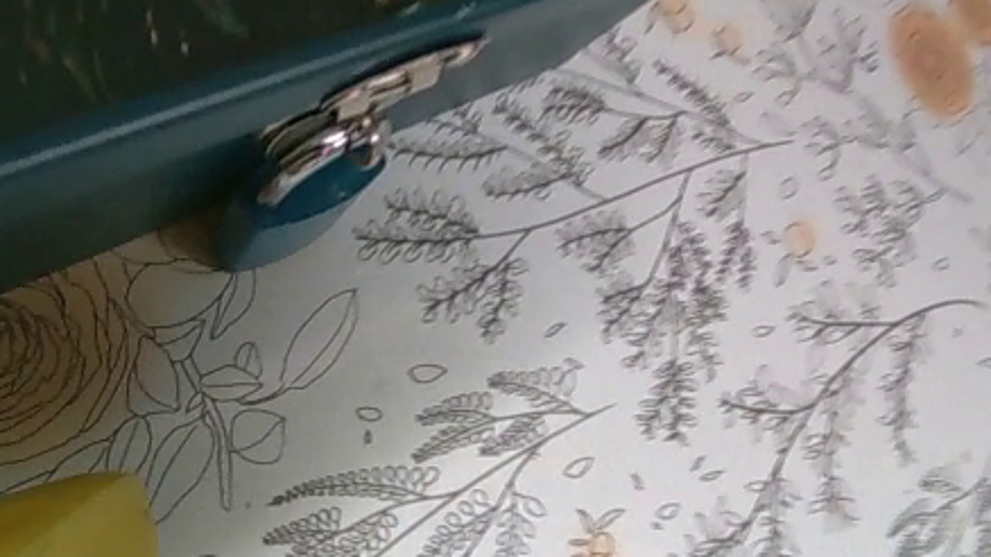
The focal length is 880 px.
**If this photo were cut into a left photo and a right photo, which one, left or right, would the small blue padlock at (299, 207) mostly be missing from?
1. left
2. right**
2

**Sweeping a ruler's edge bottom-to-top across the picture, which object does it meet first, the small blue padlock at (299, 207) or the silver metal hasp at (360, 105)?
1. the small blue padlock
2. the silver metal hasp**
1

**If y counts upward from the bottom of the image, does min(y of the small blue padlock at (299, 207), y of the silver metal hasp at (360, 105)) equal the y of the small blue padlock at (299, 207)?
1. no
2. yes**
2

**Suppose the picture is rotated 270 degrees counterclockwise. Is the small blue padlock at (299, 207) then in the top or bottom half?
1. top
2. bottom**
1

